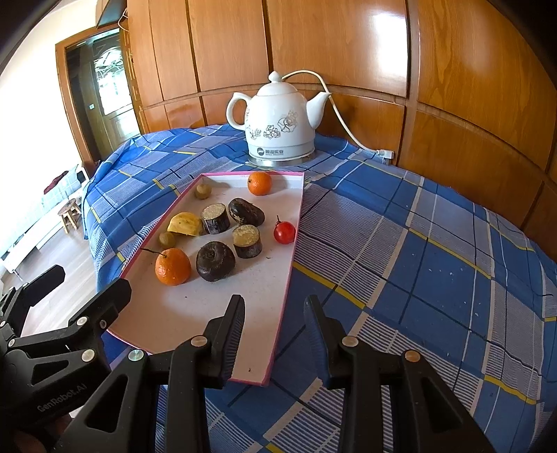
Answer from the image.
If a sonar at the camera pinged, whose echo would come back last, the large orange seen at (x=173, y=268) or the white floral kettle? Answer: The white floral kettle
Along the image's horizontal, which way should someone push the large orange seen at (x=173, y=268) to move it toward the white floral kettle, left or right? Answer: Right
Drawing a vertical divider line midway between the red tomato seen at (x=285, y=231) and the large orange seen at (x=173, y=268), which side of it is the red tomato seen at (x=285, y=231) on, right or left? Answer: Right
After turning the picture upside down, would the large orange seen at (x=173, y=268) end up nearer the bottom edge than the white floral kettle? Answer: No
